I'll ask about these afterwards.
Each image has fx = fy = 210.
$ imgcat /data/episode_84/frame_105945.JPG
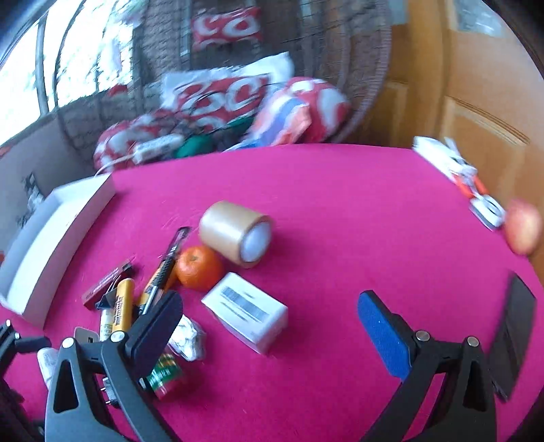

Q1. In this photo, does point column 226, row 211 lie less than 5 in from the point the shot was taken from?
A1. Nope.

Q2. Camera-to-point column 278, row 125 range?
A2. Around 16.3 in.

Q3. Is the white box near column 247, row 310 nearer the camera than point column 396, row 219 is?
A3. Yep.

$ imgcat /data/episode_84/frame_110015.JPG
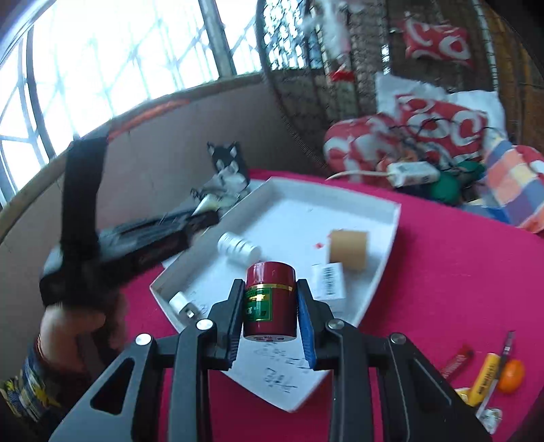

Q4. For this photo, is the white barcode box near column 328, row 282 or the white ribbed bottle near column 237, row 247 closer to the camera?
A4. The white barcode box is nearer the lens.

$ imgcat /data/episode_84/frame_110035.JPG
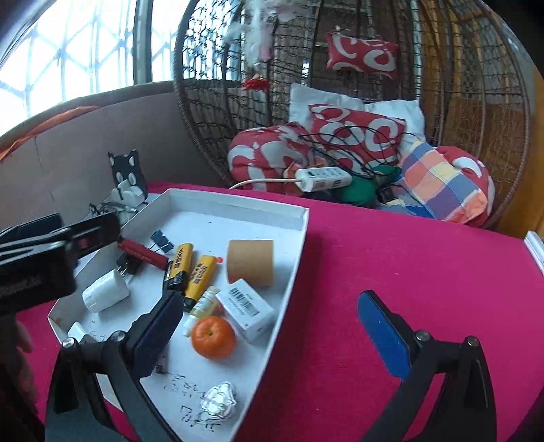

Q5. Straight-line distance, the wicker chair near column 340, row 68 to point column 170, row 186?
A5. Approximately 31.8 in.

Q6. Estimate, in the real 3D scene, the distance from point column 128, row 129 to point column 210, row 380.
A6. About 23.0 in.

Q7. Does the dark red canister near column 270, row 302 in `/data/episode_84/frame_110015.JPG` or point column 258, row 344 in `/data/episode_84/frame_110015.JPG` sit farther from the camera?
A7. My answer is point column 258, row 344 in `/data/episode_84/frame_110015.JPG`.

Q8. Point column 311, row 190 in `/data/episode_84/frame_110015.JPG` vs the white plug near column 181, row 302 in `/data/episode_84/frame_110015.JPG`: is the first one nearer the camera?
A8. Nope.

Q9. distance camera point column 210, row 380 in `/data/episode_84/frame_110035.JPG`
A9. It's 5.7 in away.

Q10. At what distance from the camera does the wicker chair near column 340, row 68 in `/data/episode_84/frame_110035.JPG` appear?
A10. It's roughly 25.6 in from the lens.

